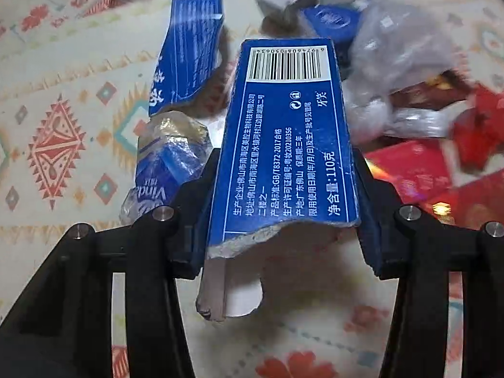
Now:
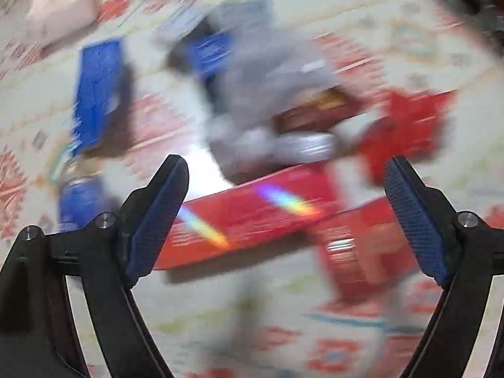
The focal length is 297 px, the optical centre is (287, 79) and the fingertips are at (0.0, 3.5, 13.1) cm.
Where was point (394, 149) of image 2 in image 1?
[484, 139]
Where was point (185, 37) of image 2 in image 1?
[292, 4]
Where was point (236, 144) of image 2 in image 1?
[360, 113]
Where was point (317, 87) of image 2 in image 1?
[435, 67]
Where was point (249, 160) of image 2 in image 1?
[370, 130]
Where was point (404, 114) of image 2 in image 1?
[491, 107]
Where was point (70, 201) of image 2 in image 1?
[162, 161]
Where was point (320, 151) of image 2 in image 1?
[437, 128]
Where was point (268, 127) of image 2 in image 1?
[389, 101]
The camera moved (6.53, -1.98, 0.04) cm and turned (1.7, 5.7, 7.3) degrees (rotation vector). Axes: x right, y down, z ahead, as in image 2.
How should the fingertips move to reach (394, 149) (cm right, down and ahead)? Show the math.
Match in image 1: (484, 139)
Lens distortion: too large to triangulate
Depth ≈ 20.9 cm
Right of the camera ≈ 8.0 cm
Down from the camera ≈ 5.3 cm
Offset = (right, down, depth) − fingertips = (8.0, 5.3, 20.9) − (0.0, 3.5, 13.1) = (8.0, 1.8, 7.8) cm
Between the fingers? no
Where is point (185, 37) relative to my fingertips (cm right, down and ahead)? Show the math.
Match in image 1: (292, 4)
Lens distortion: too large to triangulate
Depth ≈ 25.2 cm
Right of the camera ≈ -9.1 cm
Down from the camera ≈ -3.7 cm
Offset = (right, down, depth) − fingertips = (-9.1, -3.7, 25.2) − (0.0, 3.5, 13.1) = (-9.1, -7.2, 12.1) cm
Between the fingers? no
